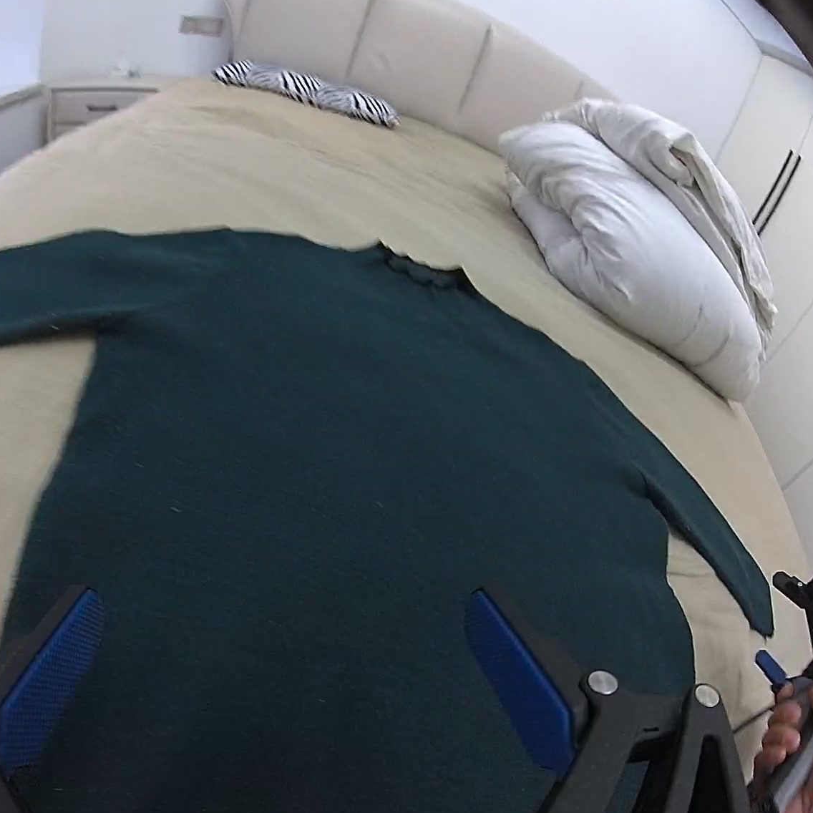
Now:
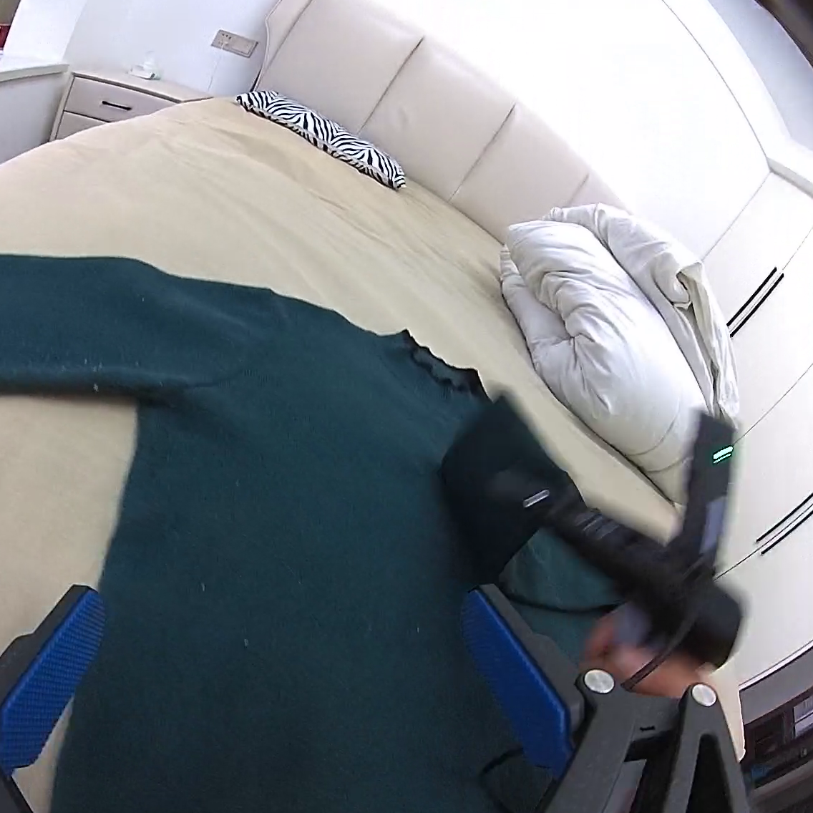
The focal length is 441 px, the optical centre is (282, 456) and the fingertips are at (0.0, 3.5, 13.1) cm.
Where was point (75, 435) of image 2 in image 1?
[41, 366]
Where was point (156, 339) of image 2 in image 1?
[110, 283]
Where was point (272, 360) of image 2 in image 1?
[227, 284]
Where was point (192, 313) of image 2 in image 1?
[147, 259]
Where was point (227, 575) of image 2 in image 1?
[167, 454]
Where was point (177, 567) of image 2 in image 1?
[116, 450]
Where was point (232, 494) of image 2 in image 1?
[170, 388]
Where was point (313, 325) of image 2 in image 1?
[272, 250]
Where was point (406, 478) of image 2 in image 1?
[383, 375]
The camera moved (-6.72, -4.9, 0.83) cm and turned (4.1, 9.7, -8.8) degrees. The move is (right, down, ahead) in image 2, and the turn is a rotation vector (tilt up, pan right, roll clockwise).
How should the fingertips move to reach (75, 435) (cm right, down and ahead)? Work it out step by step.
Same point in image 1: (41, 366)
Lens distortion: too large to triangulate
Depth by eye ≈ 19.4 cm
Right of the camera ≈ -9.9 cm
Down from the camera ≈ -1.0 cm
Offset = (right, down, depth) − fingertips = (-9.9, -1.0, 19.4) − (0.0, 3.5, 13.1) = (-9.9, -4.5, 6.3) cm
If I closed now, would that point be between the fingertips? no
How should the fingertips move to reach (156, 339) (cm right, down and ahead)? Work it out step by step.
Same point in image 1: (110, 283)
Lens distortion: too large to triangulate
Depth by eye ≈ 24.3 cm
Right of the camera ≈ -7.4 cm
Down from the camera ≈ -6.8 cm
Offset = (right, down, depth) − fingertips = (-7.4, -6.8, 24.3) − (0.0, 3.5, 13.1) = (-7.4, -10.3, 11.2) cm
If I closed now, would that point be between the fingertips? no
